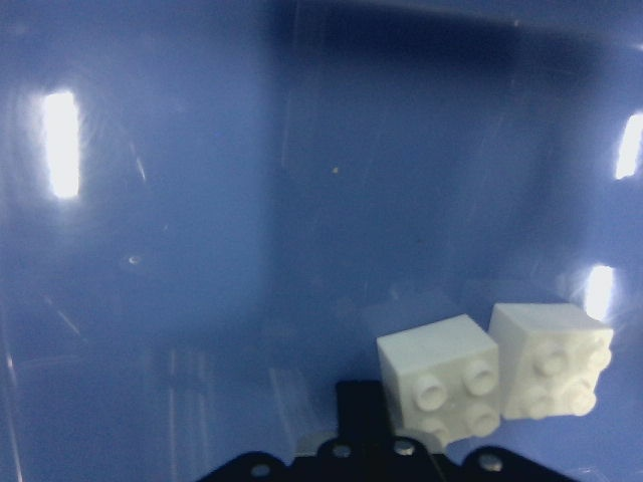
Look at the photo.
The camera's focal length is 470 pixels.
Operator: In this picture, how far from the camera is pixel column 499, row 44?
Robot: 12.9 cm
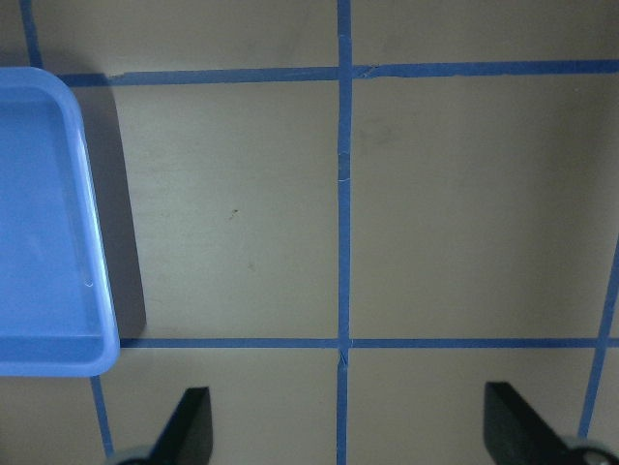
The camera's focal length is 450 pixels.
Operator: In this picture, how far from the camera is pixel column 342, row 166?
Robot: 37.3 cm
